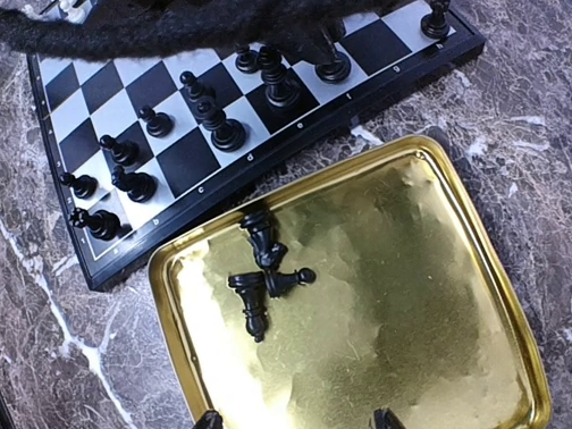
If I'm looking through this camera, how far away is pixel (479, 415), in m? 0.165
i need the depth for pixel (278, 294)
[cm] 19.3
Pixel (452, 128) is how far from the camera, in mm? 204
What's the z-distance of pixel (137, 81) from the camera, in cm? 23.6
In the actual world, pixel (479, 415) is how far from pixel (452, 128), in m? 0.158
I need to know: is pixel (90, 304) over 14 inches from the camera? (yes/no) no
